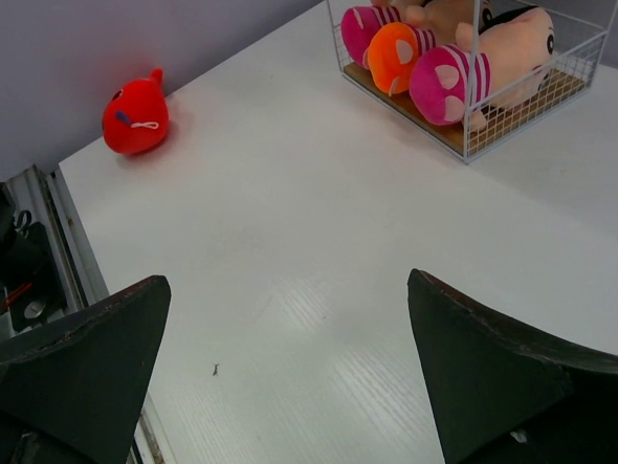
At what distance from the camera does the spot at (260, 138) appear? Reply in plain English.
Somewhere near 646 mm.
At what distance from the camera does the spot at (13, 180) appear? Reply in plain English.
Somewhere near 764 mm.
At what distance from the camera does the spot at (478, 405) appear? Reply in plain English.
Somewhere near 90 mm.
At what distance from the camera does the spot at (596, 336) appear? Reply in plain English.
Somewhere near 354 mm.
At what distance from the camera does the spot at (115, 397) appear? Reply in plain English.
Somewhere near 105 mm.
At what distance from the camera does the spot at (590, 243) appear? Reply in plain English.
Somewhere near 407 mm.
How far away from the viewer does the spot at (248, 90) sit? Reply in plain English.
Looks like 744 mm.
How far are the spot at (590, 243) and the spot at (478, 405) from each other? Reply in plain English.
It comes to 397 mm.
